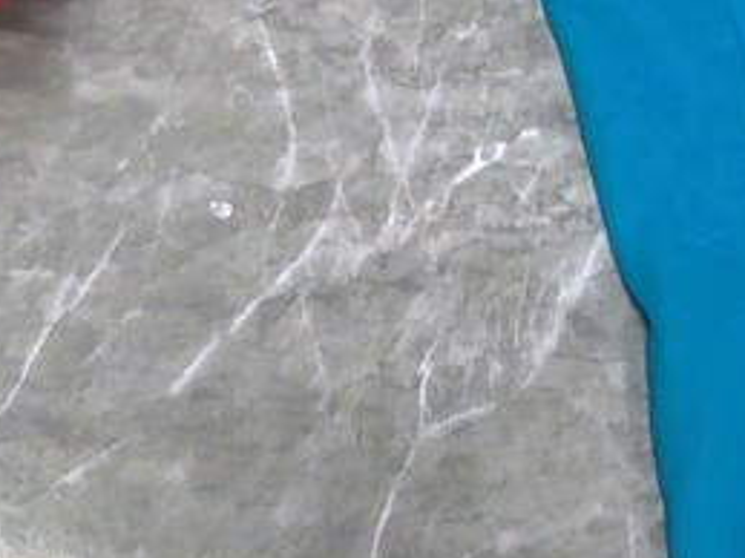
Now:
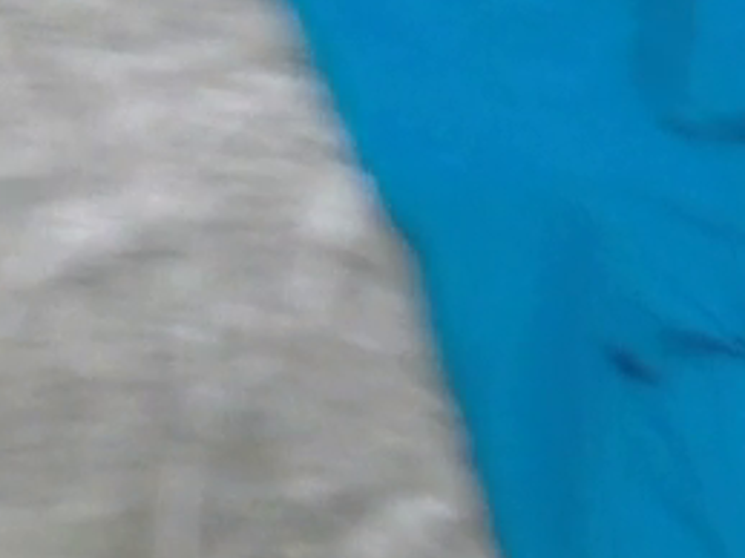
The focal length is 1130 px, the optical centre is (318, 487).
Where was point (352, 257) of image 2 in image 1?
[582, 319]
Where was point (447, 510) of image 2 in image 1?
out of view
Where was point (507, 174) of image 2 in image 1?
out of view
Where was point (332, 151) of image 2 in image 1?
[584, 214]
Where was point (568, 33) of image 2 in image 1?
out of view
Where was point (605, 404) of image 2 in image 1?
out of view
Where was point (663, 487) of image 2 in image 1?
out of view
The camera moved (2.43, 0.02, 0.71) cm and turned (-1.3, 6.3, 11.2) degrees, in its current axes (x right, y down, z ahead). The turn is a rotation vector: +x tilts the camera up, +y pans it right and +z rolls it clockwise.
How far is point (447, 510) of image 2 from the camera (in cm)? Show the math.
In image 1: out of view, so can't triangulate
Depth ~ 38.4 cm
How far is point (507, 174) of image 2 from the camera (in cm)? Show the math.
In image 1: out of view, so can't triangulate
Depth ~ 41.4 cm
